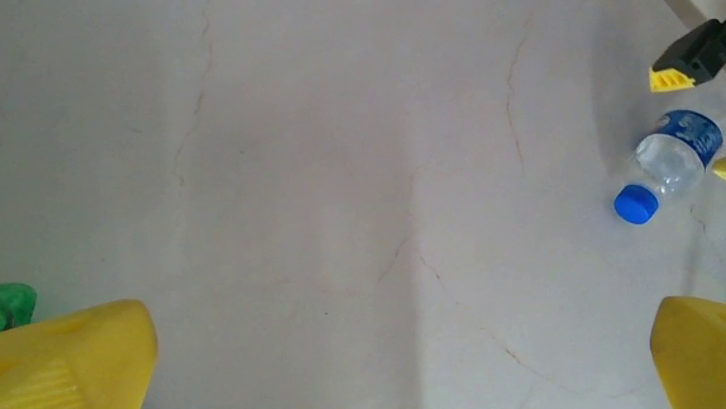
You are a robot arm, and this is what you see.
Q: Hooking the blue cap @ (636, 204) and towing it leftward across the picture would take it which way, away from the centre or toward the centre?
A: Toward the centre
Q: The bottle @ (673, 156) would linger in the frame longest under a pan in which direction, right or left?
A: Right
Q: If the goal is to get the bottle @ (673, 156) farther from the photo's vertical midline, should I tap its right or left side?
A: Left
